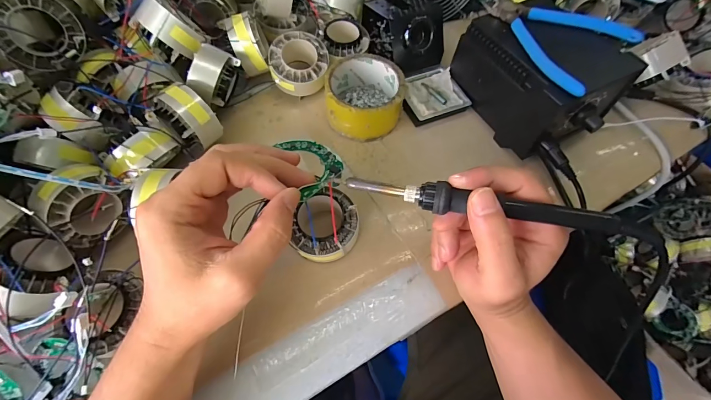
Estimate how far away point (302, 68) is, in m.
0.364
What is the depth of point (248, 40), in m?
0.363
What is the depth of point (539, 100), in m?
0.304
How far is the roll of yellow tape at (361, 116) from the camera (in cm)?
37.0
